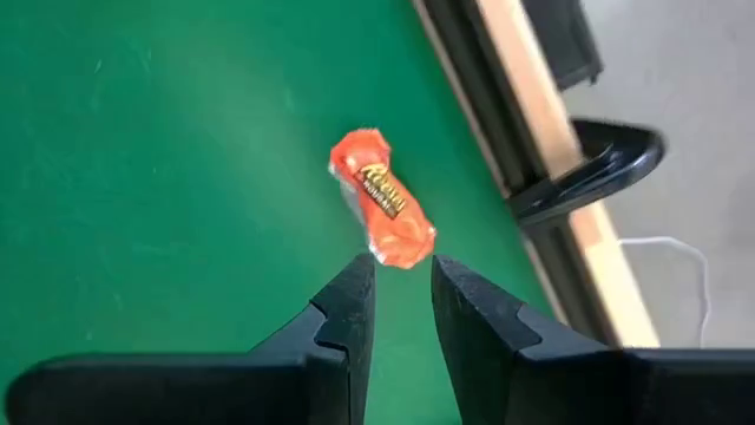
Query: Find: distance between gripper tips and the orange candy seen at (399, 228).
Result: about 9 cm
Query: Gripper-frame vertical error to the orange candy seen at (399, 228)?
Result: down: 2 cm
